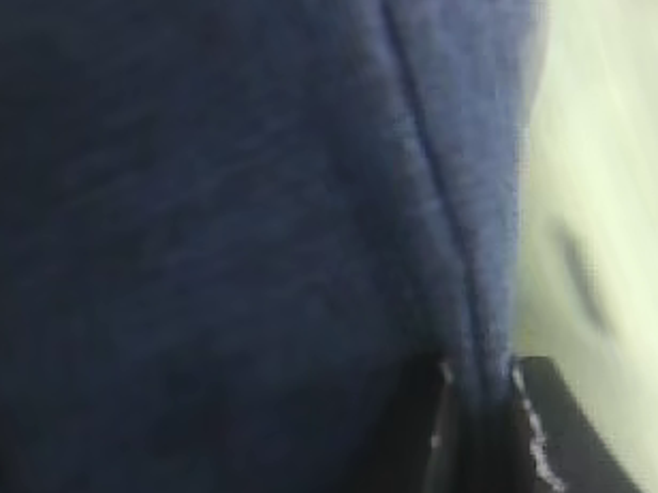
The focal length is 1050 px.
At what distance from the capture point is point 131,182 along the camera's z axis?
112 mm

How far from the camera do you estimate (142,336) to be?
114 mm

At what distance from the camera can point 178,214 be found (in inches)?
4.41

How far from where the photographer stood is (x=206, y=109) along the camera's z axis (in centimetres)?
11.0

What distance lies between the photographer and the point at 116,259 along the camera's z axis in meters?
0.113

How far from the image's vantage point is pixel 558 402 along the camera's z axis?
0.338 feet

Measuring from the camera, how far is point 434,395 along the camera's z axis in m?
0.104
